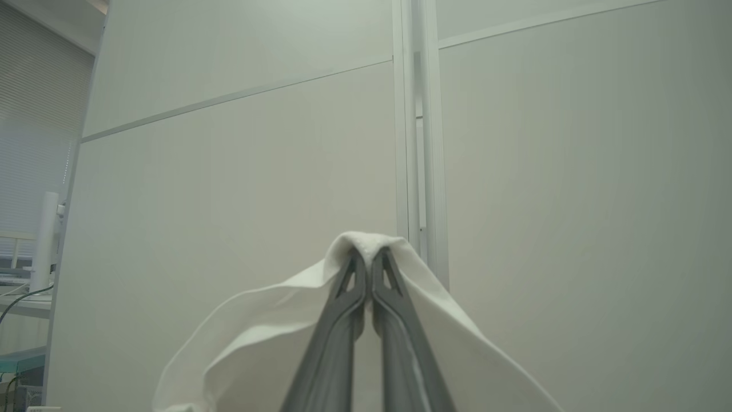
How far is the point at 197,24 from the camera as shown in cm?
65.1

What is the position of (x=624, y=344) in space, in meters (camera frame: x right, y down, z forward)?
(0.318, 0.172, 0.336)

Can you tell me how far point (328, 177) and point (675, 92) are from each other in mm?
511

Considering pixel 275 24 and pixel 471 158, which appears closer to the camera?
pixel 471 158

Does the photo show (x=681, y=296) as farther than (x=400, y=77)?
No

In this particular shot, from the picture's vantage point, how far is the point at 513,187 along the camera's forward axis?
16.09 inches

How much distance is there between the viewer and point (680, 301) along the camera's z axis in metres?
0.323

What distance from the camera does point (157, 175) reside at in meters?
0.625

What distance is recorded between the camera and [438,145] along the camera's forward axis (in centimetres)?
45.5

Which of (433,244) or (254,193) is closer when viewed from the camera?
(433,244)

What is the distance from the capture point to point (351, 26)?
1.759 feet

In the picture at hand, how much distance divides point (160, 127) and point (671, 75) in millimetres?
938

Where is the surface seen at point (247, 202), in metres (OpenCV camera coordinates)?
(-0.228, -0.003, 0.544)

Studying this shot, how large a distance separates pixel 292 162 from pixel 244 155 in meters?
0.113

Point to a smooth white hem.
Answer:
[258, 326]

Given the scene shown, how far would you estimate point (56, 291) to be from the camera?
2.186 feet

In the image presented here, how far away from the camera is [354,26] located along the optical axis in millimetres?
534

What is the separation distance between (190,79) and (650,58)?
0.840 m
